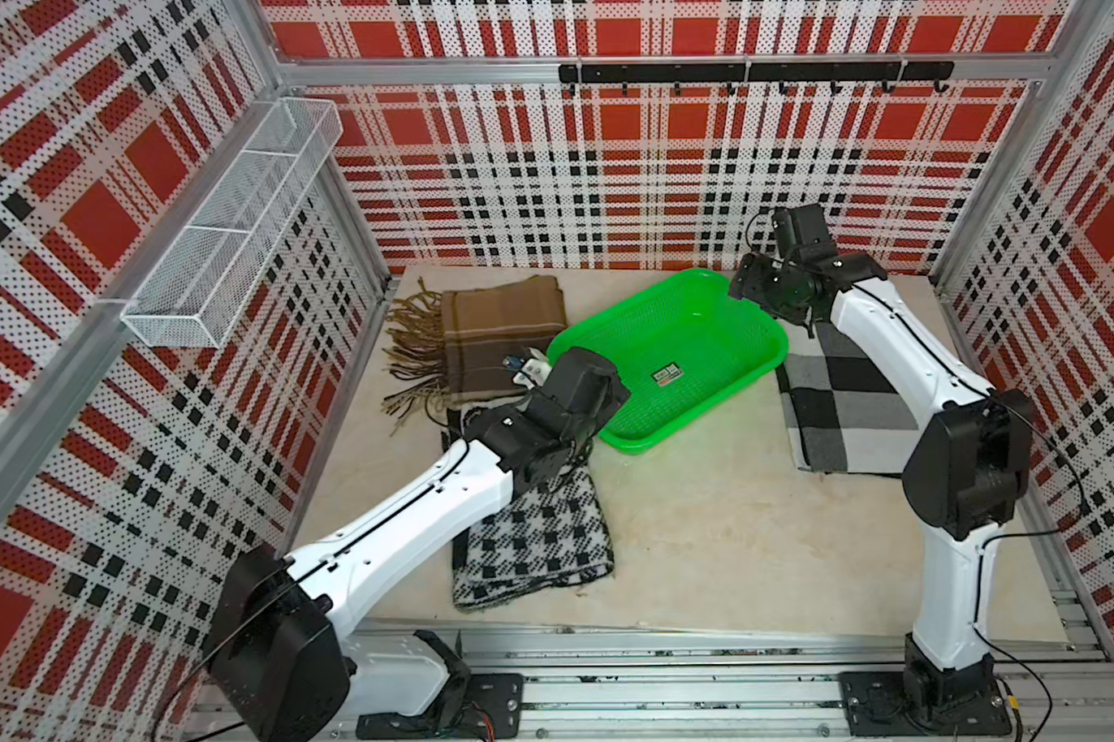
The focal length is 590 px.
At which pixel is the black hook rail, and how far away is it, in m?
(891, 75), 0.905 m
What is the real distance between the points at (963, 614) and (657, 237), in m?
0.851
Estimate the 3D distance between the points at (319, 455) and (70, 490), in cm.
44.5
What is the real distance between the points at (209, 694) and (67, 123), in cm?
70.3
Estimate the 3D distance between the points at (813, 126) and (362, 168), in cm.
80.3
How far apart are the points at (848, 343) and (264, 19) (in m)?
1.075
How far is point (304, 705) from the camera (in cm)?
41.3
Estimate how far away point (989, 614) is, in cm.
62.0
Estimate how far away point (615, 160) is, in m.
1.079
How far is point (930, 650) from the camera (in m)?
0.645
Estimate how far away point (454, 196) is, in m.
1.139
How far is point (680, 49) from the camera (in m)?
0.914
